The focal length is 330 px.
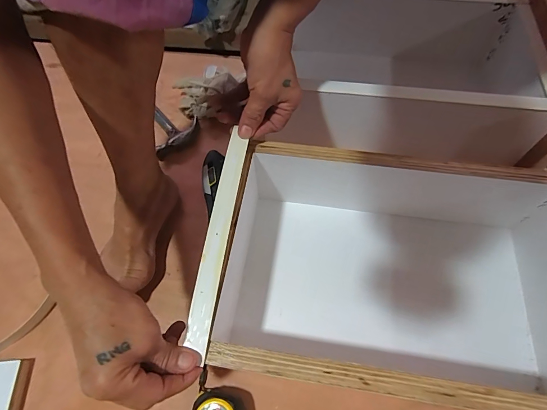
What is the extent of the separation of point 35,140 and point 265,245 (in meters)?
0.304

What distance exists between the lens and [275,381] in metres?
0.413

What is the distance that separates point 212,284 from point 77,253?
0.121 m

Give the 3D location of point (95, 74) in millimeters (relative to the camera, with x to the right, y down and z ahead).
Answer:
(-162, -119, 300)

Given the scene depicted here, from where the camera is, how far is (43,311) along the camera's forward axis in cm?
45.4

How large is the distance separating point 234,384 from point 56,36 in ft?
1.347

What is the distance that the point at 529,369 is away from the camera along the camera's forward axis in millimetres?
393

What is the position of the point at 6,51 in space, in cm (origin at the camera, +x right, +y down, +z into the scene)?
(-21.3, -12.3, 26.3)

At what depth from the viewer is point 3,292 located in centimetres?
46.9

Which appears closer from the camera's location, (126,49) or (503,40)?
(126,49)

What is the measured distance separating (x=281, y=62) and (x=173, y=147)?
302mm

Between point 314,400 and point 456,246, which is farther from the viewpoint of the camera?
point 456,246

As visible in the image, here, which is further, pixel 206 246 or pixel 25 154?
pixel 206 246

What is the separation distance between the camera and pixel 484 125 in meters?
0.480

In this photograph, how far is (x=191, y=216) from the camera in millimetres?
525

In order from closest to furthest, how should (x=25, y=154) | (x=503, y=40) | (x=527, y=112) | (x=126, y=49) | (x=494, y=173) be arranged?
(x=25, y=154) < (x=126, y=49) < (x=494, y=173) < (x=527, y=112) < (x=503, y=40)

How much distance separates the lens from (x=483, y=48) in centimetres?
59.7

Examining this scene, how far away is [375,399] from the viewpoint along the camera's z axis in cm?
39.8

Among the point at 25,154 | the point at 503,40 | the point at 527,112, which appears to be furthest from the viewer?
the point at 503,40

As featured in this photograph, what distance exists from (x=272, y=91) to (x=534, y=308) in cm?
42.1

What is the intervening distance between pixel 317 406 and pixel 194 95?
0.529 metres

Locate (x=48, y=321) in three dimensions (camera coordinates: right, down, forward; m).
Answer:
(-0.309, 0.160, 0.452)

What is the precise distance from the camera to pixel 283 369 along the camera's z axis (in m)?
0.298
